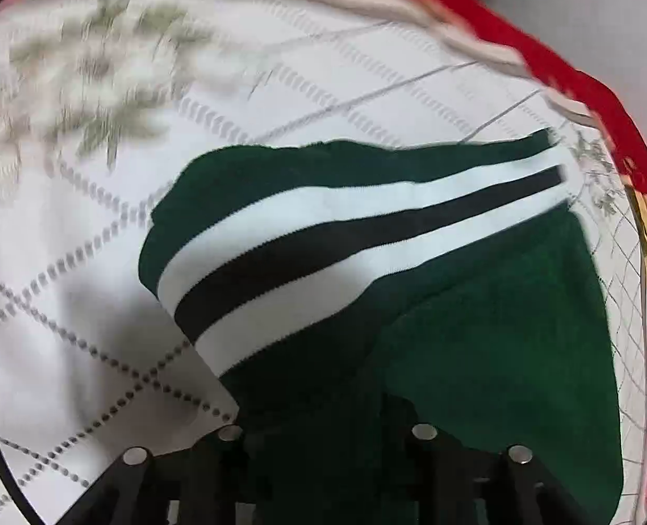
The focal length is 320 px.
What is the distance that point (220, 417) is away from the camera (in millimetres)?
108

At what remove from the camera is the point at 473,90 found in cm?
21.1

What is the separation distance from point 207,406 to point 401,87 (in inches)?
8.08

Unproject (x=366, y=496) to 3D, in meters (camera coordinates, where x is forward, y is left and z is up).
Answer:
(0.065, -0.011, -0.059)

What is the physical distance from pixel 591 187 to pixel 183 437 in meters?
0.43

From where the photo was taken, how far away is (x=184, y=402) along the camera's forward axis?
0.346 ft

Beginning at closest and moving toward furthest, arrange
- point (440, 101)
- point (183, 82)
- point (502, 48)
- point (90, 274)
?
point (90, 274) → point (183, 82) → point (440, 101) → point (502, 48)

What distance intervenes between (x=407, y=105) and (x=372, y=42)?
0.212 ft

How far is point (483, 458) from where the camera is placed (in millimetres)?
62

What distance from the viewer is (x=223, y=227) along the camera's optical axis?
8.2cm

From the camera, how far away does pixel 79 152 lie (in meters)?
0.11

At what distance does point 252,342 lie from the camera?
0.08 meters

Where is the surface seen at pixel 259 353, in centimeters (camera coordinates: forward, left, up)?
(8.2, 1.7, -2.4)

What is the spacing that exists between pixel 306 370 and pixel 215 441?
0.104ft

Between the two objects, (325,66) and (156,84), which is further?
(325,66)

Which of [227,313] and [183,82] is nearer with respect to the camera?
[227,313]

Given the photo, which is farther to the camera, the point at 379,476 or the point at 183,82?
the point at 183,82

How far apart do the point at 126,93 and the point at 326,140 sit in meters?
0.11

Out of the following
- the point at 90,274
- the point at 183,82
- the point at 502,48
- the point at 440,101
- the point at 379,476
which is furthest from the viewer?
the point at 502,48

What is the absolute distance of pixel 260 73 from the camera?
0.15m

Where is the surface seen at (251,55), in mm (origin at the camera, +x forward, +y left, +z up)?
(152, 40, 119)

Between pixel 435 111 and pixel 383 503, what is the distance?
0.21m

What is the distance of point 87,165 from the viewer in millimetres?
112
